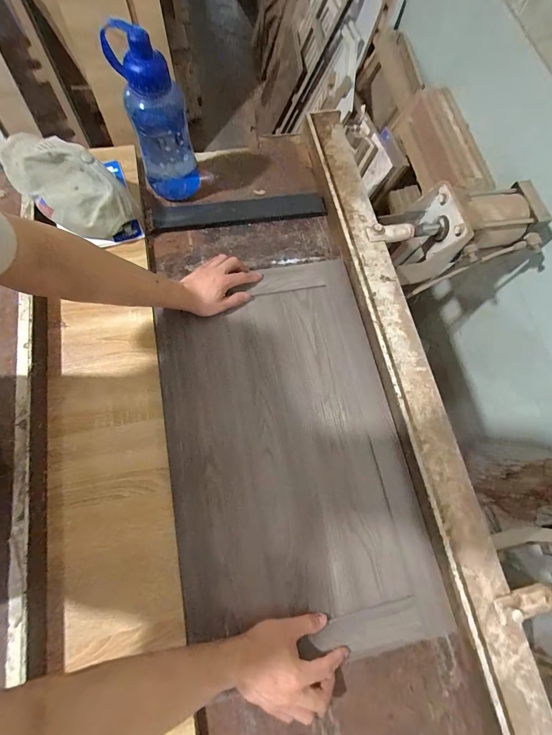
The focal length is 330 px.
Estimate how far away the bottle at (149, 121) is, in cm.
59.0
